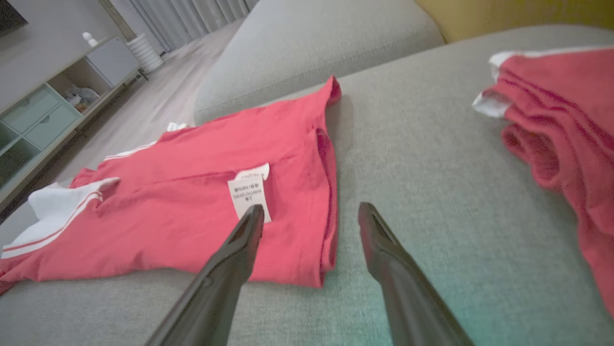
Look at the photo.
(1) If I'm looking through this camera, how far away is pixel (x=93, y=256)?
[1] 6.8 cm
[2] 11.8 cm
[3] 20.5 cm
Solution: 3
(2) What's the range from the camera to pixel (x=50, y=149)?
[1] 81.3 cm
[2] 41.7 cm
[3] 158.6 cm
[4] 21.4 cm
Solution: 3
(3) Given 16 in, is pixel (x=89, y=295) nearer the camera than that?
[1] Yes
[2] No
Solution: 1
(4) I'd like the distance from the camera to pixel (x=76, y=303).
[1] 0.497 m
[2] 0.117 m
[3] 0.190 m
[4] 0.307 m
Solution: 3
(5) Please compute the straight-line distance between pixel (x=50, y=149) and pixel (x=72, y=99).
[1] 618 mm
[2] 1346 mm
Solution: 1
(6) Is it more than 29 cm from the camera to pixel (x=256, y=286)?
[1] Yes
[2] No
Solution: 2
